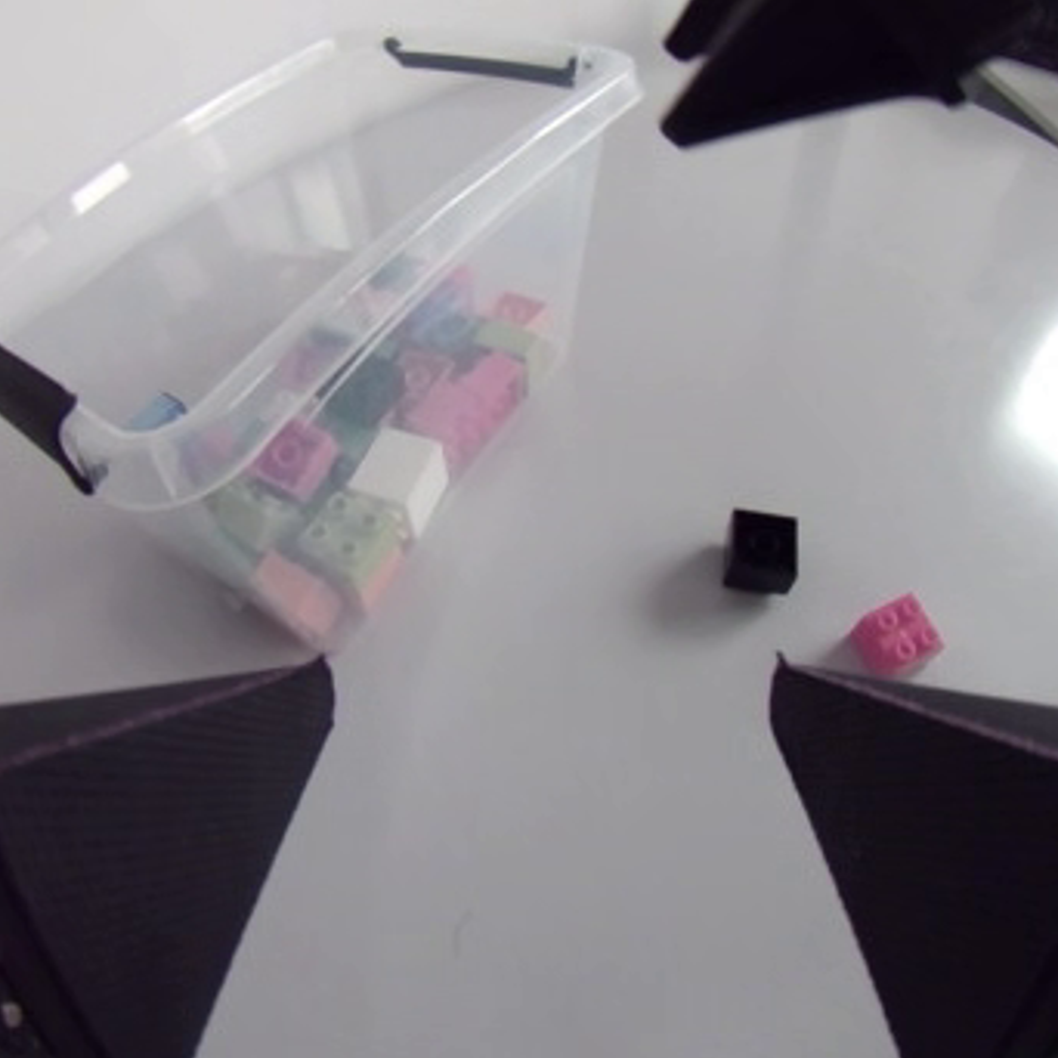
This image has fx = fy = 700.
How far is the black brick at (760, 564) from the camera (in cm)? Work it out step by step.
True span ≈ 3.9 cm
Opposite edges: (756, 596), (767, 513)
Span in pixels = sqrt((767 - 756)^2 + (596 - 513)^2) = 84 px
Distance from the camera = focal length * true span / span in pixels = 700 * 3.9 / 84 = 32.5 cm
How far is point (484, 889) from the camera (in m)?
0.242
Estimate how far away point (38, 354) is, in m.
0.238
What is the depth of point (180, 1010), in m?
0.055
